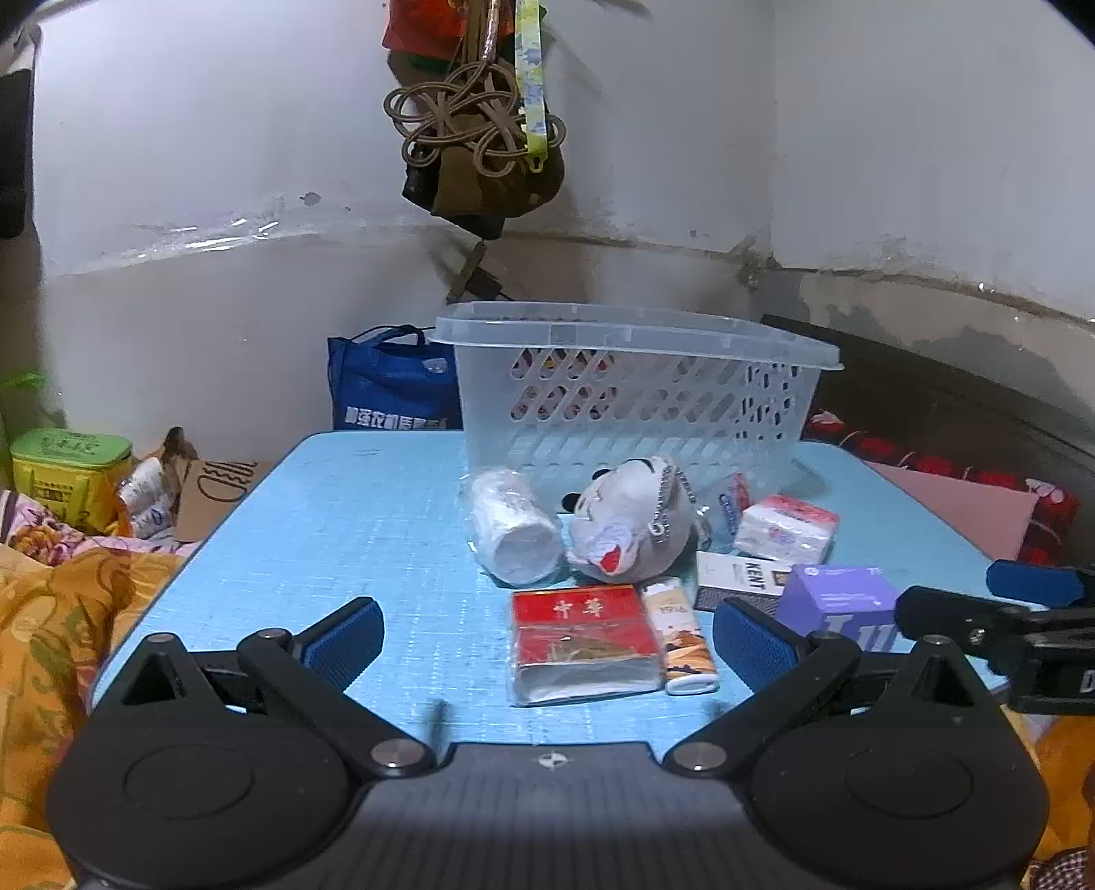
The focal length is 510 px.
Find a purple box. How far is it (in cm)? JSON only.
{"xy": [842, 605], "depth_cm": 18.8}
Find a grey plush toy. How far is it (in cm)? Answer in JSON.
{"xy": [630, 524], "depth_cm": 22.5}
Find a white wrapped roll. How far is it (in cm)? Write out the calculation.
Position in the image: (510, 527)
Endpoints: (469, 535), (556, 518)
Size in pixels = sqrt((556 - 469)^2 + (535 - 518)^2) = 89 px
True size: about 4.6 cm
Depth = focal length * true size / size in pixels = 510 * 4.6 / 89 = 26.4 cm
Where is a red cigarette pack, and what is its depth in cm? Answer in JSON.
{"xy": [582, 640], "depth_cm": 19.1}
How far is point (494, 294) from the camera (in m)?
0.950
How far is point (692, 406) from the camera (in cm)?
29.7
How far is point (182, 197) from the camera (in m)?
0.640
